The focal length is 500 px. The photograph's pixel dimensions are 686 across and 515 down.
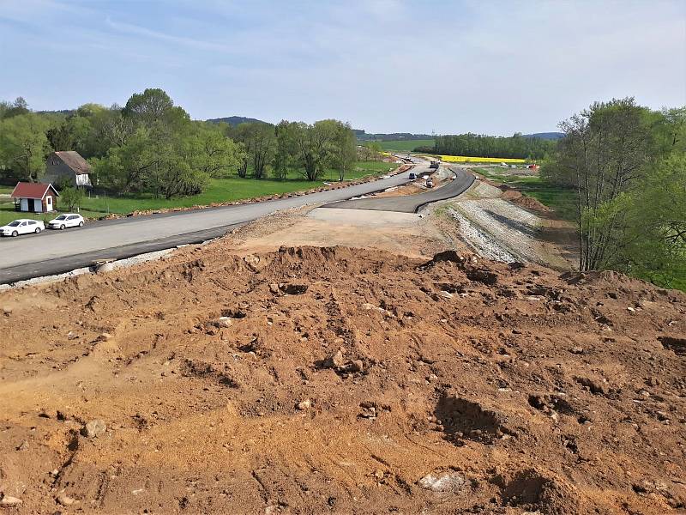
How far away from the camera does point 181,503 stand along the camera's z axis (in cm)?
810

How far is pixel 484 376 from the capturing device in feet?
42.9

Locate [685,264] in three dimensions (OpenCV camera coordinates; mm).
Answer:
(17470, 372, 25703)

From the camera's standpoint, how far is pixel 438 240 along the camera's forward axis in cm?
3412

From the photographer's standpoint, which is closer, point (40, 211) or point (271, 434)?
point (271, 434)

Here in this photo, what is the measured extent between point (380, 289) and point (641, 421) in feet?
34.7

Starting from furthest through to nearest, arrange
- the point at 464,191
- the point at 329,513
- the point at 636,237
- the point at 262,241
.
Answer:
the point at 464,191 > the point at 262,241 > the point at 636,237 > the point at 329,513

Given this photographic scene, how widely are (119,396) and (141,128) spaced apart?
179 ft

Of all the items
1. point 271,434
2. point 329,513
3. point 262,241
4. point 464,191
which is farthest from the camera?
point 464,191

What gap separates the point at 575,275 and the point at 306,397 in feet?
47.7

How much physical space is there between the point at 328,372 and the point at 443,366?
3.11 meters

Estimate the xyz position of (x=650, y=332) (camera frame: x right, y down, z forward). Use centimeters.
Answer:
(952, 232, 1561)

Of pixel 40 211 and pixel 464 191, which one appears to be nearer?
pixel 40 211

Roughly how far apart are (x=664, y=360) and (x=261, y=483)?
11.4 m

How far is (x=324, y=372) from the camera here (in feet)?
43.1

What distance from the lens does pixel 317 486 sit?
28.1 ft

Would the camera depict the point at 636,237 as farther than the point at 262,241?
No

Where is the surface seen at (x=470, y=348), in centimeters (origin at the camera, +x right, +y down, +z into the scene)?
(379, 269, 1499)

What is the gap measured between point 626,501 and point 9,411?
1230 centimetres

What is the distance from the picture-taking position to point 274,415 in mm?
11031

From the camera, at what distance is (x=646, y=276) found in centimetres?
2698

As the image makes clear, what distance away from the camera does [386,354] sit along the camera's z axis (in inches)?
557

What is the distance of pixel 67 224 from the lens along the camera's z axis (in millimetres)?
38125
